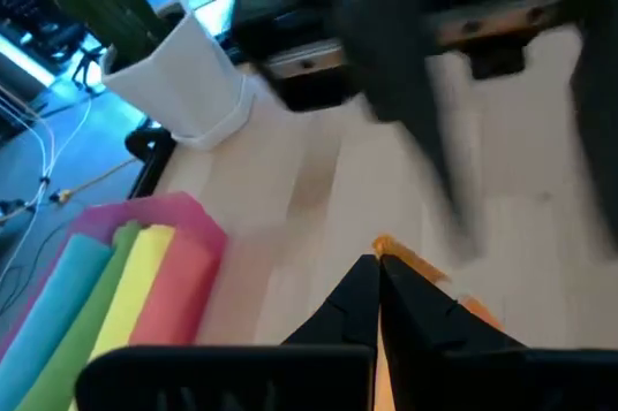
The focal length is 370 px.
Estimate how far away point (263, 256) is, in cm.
36.2
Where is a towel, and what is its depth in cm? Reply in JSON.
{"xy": [85, 253], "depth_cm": 38.2}
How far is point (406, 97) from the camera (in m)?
0.118
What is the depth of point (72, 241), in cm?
38.3
